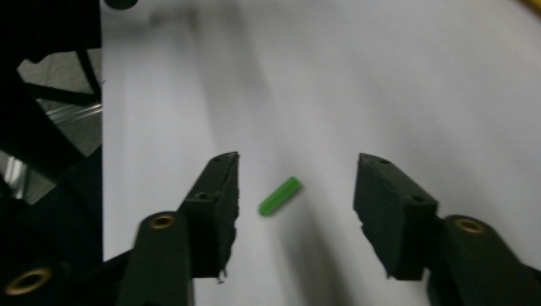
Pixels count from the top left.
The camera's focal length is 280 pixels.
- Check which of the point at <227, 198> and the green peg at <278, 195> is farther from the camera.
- Of the point at <227, 198> and the green peg at <278, 195>, the more remote from the camera is the green peg at <278, 195>.
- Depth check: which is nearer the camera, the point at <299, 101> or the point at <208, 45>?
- The nearer to the camera, of the point at <299, 101> and the point at <208, 45>, is the point at <299, 101>.
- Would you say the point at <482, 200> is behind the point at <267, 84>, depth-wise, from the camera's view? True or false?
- False.
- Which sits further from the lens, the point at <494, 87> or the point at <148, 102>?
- Between the point at <494, 87> and the point at <148, 102>, the one that lies farther from the camera is the point at <148, 102>.
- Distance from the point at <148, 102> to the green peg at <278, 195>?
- Going straight from the green peg at <278, 195> to the point at <148, 102> covers 4.5 inches.
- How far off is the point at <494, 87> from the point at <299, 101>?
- Going straight from the point at <299, 101> to the point at <494, 87> covers 4.1 inches.
